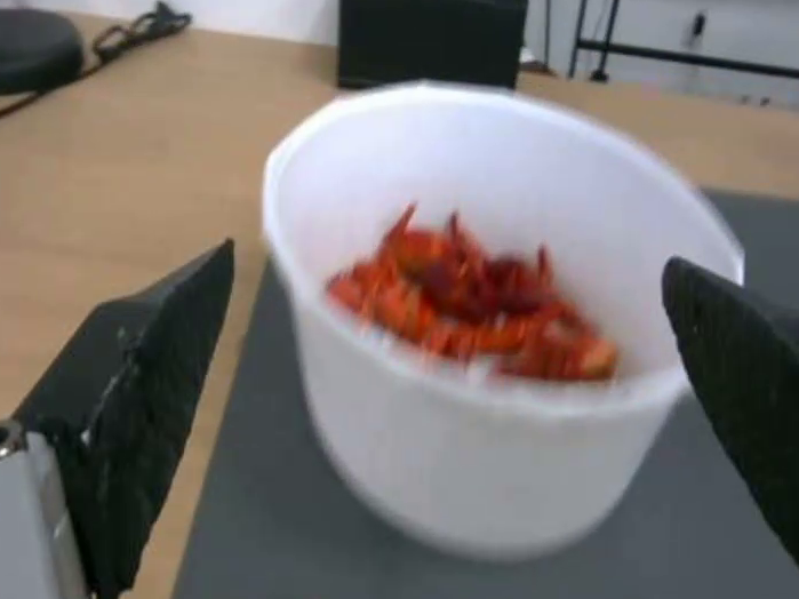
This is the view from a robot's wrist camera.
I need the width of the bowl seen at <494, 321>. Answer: 18.3 cm
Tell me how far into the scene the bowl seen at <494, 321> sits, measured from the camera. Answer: 33.4 cm
